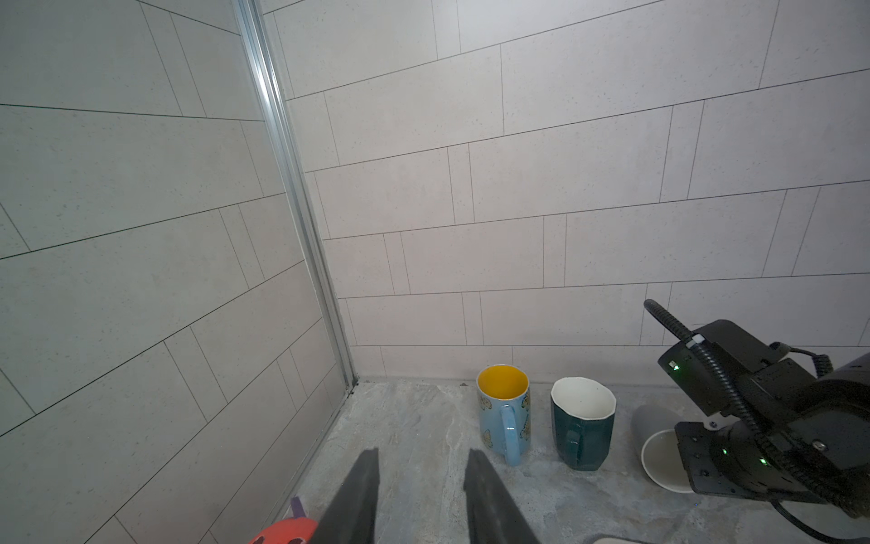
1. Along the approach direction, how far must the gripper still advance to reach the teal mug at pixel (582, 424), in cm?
23
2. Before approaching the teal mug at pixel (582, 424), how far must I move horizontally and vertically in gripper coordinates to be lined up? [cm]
23 right; 25 down
